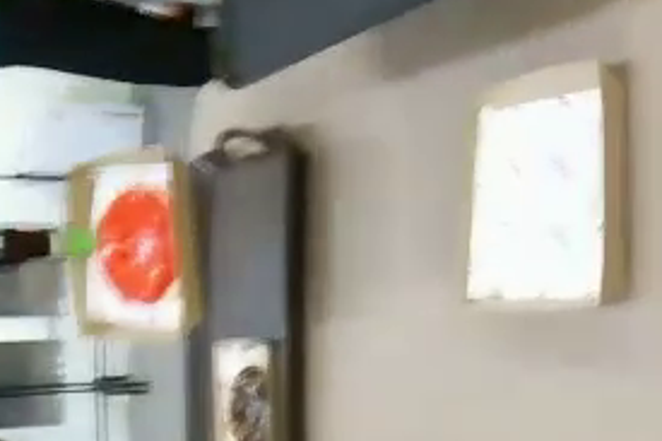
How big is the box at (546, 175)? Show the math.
True size ≈ 15.0 cm
Edge pixels: (546, 68), (546, 309)
Size in pixels = 309 − 68 = 241 px
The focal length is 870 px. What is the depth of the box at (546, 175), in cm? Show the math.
Depth = focal length × true size ÷ size in pixels = 870 × 15.0 ÷ 241 = 54.1 cm
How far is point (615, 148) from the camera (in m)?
0.497
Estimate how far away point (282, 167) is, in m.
0.860
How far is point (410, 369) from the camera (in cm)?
69.3
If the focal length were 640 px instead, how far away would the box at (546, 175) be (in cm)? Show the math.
Depth = focal length × true size ÷ size in pixels = 640 × 15.0 ÷ 241 = 39.8 cm
